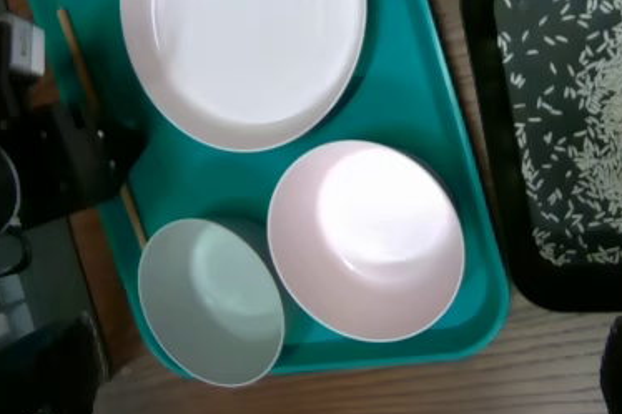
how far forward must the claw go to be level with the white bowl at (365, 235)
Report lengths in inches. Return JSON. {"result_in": 8.8}
